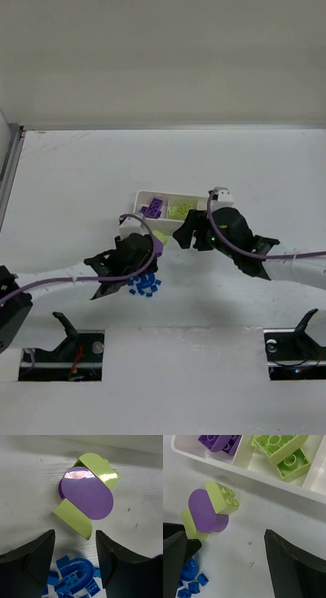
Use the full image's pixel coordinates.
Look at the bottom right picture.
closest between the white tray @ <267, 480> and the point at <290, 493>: The white tray @ <267, 480>.
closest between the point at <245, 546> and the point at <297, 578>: The point at <297, 578>.
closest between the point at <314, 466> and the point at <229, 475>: The point at <314, 466>.
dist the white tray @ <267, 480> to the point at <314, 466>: 50 millimetres.
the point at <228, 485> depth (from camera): 258 millimetres.
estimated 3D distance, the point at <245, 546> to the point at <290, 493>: 90 millimetres.
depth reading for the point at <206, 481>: 277 millimetres.
